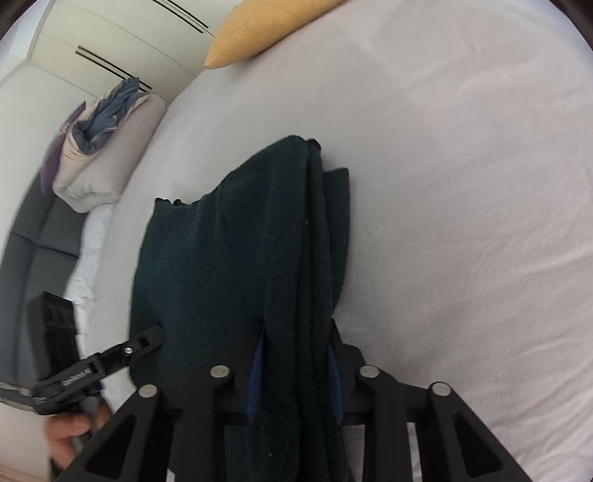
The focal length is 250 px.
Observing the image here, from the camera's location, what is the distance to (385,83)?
16.6cm

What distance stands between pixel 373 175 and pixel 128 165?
4.027 feet

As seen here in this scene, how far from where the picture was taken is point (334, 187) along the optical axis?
15.6 cm

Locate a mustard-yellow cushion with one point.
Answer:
(280, 17)

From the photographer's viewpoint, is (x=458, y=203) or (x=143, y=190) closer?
(x=458, y=203)

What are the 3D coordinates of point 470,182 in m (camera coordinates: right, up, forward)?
(0.092, 0.033, 0.103)

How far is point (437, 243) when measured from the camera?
0.105 metres

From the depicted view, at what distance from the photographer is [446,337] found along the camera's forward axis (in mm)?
87

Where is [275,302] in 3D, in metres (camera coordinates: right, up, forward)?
(-0.010, -0.029, 0.112)

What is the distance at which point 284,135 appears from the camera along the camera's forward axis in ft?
0.726

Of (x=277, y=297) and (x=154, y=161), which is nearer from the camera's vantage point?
(x=277, y=297)

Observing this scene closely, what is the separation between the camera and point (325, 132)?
184 mm

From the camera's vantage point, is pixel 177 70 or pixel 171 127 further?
pixel 177 70

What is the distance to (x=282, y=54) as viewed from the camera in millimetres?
343

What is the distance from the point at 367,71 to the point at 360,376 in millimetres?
243

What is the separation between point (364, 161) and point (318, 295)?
3.65 inches

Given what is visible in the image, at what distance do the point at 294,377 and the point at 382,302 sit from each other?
0.183 feet

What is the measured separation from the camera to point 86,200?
3.195 feet
